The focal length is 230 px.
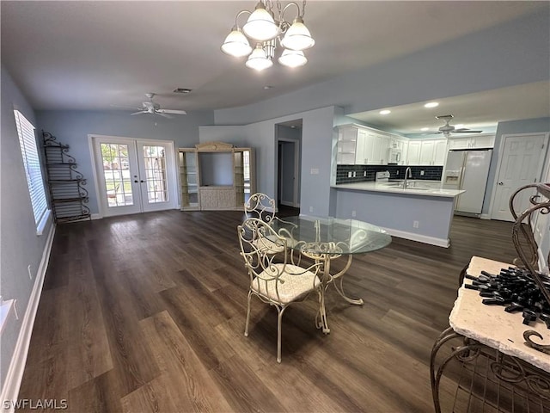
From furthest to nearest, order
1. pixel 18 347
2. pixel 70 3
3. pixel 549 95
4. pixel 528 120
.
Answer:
pixel 528 120 → pixel 549 95 → pixel 70 3 → pixel 18 347

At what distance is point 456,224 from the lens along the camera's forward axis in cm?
505

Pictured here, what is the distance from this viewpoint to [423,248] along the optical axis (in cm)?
352

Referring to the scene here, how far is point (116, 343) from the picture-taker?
1.68 metres

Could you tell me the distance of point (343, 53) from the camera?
3.10 meters

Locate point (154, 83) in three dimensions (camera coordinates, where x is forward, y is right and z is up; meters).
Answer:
(3.86, -2.07, 2.09)

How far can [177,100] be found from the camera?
5.02 meters

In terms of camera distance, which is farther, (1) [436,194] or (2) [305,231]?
(1) [436,194]

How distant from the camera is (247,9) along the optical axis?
2.19 meters

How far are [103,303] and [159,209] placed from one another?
4.64 meters

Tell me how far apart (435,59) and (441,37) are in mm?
322

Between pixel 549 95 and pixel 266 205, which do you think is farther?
pixel 266 205

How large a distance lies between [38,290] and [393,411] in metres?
3.22

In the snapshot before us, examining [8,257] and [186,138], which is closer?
[8,257]

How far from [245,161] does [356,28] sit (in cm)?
420

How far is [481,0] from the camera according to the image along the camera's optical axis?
2.12m

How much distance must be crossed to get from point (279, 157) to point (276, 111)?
1887 millimetres

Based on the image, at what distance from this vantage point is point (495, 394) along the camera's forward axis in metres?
1.30

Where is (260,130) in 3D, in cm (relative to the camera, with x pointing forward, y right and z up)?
(590, -37, 199)

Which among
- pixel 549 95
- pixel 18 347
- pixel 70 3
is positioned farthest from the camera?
pixel 549 95

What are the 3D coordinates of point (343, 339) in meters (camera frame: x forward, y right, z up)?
(1.73, 0.52, -1.02)

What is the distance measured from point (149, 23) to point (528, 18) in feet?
13.0

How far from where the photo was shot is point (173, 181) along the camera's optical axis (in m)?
6.50
